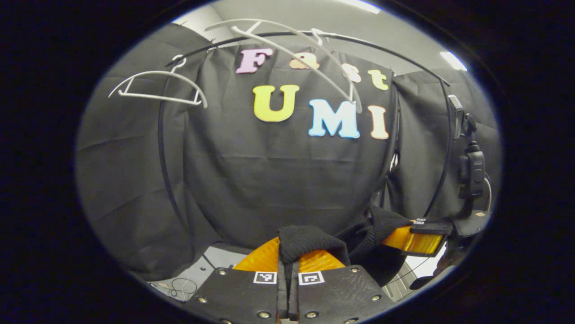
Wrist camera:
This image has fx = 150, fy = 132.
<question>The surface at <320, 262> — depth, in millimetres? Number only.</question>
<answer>85</answer>
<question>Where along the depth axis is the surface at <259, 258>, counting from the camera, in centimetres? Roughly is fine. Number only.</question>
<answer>9</answer>
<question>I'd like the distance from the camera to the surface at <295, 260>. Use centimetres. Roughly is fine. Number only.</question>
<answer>9</answer>
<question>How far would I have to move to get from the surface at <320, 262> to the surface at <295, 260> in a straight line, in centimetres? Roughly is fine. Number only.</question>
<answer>2</answer>
